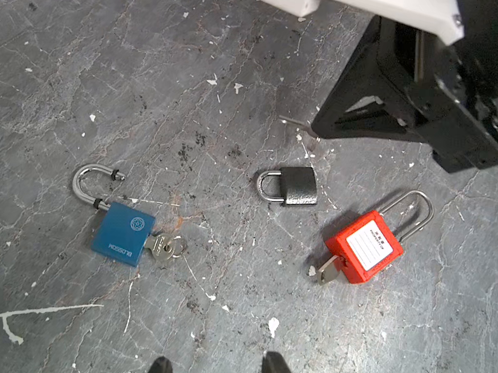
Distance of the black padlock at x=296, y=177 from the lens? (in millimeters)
276 mm
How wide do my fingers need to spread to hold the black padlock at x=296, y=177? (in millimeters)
30 mm
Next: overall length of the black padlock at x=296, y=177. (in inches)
2.0 in
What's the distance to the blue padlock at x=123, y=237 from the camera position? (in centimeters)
23.5 cm
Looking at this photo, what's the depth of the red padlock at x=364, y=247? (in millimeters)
255 mm
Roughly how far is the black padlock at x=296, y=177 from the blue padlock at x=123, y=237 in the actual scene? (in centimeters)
14.8 cm
